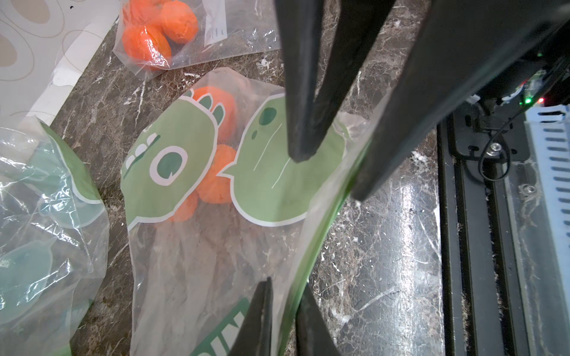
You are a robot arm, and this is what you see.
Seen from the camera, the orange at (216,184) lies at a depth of 20.0 cm.
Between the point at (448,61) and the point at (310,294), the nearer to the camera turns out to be the point at (448,61).
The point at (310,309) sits 7.3 cm from the camera.
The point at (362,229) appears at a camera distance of 23.4 cm.
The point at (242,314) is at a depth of 17.5 cm.
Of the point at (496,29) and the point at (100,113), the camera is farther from the point at (100,113).
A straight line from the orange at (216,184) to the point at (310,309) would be 15.3 cm long.
